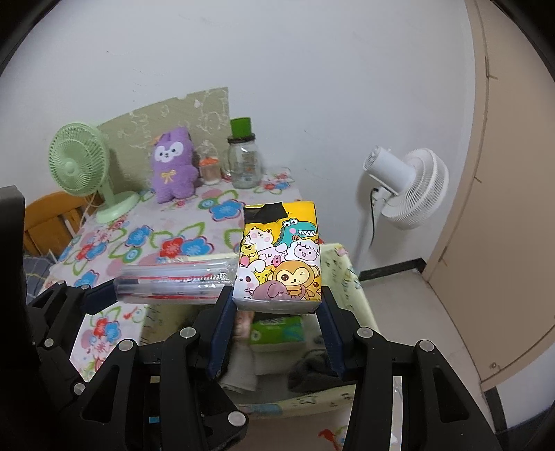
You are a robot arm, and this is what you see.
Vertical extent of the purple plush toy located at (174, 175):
6.3 inches.
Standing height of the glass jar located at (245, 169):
4.7 inches.
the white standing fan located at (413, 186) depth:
20.5 inches.
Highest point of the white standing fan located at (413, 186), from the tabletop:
3.6 inches.
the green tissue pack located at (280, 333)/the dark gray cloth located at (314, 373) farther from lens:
The green tissue pack.
